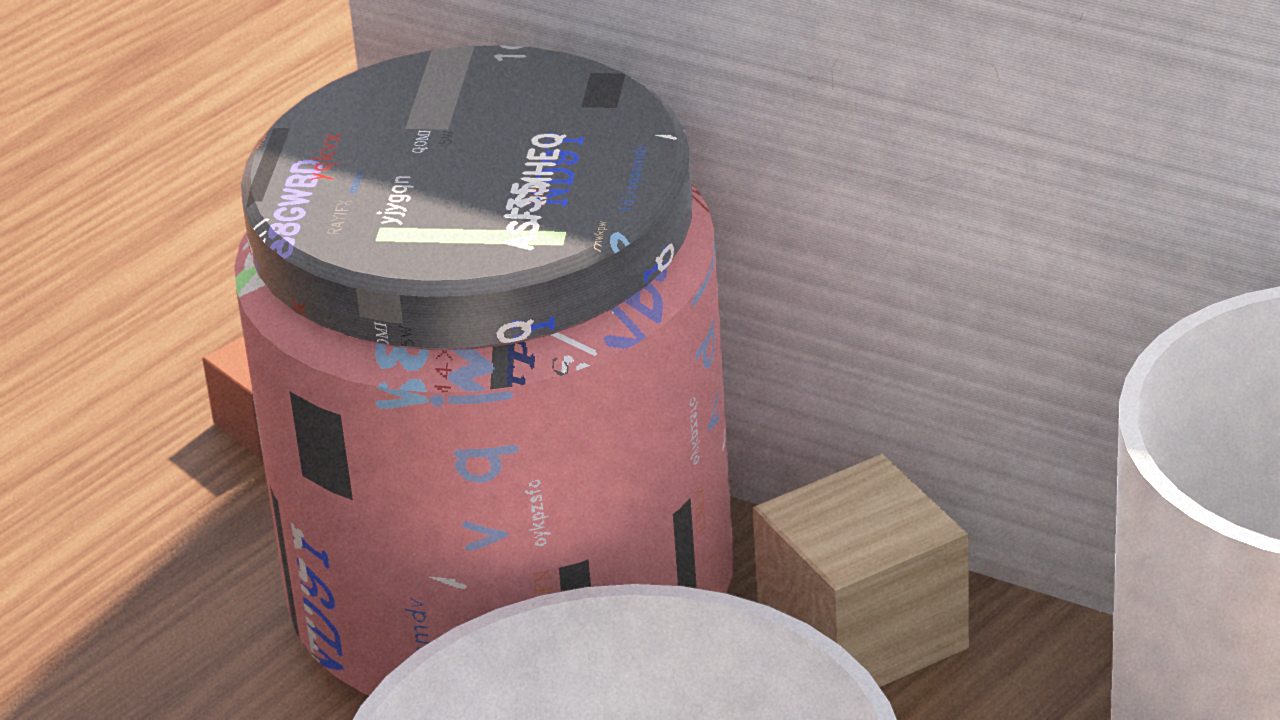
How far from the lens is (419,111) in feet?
2.092

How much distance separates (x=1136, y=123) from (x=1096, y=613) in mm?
114

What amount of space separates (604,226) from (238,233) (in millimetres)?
209

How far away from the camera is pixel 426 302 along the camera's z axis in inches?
23.37

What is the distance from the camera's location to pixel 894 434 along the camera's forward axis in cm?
67.1

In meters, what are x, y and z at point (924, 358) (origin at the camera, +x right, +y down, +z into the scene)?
(0.054, 0.000, 0.656)

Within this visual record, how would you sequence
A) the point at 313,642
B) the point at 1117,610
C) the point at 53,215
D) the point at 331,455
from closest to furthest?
the point at 1117,610 < the point at 331,455 < the point at 313,642 < the point at 53,215

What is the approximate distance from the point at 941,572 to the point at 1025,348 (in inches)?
1.78

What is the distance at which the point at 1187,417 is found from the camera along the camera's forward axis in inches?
23.27

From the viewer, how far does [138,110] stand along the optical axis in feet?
2.757

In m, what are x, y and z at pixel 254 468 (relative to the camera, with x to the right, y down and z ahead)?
(-0.081, 0.023, 0.722)

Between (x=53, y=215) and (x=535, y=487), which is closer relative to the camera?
(x=535, y=487)

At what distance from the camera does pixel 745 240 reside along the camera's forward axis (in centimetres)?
66.3

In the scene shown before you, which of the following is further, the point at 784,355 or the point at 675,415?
the point at 784,355

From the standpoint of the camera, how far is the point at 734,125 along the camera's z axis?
648 mm

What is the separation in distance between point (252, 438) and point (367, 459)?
113mm

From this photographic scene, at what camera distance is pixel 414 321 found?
0.597 metres

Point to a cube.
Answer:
(867, 567)
